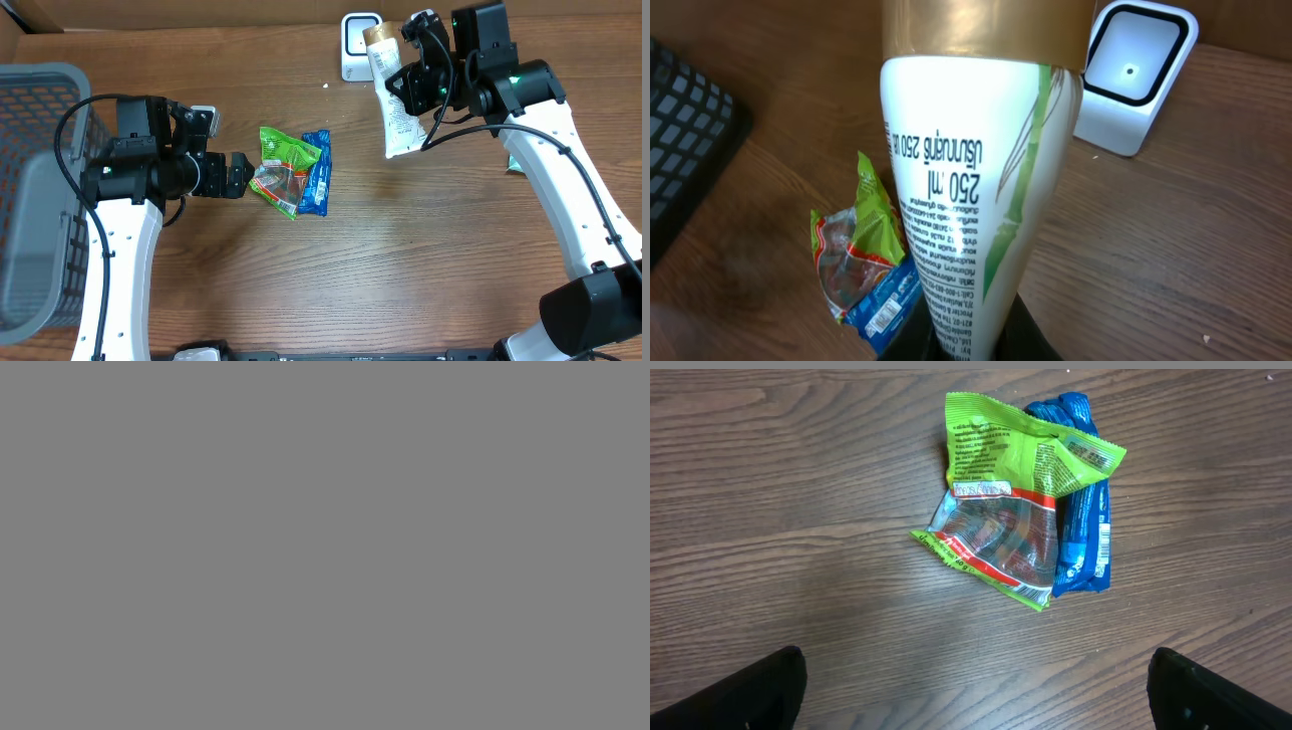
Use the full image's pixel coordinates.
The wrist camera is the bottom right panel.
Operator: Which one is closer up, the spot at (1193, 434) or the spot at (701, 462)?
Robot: spot at (701, 462)
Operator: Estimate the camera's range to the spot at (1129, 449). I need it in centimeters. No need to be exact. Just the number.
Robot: 33
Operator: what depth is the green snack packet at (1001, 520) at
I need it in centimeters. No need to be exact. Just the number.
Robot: 28
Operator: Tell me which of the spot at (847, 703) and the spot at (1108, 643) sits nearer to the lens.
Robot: spot at (847, 703)
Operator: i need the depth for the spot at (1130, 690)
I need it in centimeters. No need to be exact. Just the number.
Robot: 32
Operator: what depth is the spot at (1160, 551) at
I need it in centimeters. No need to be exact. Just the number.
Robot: 33
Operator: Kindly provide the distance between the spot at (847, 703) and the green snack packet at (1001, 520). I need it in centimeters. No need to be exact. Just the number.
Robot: 20
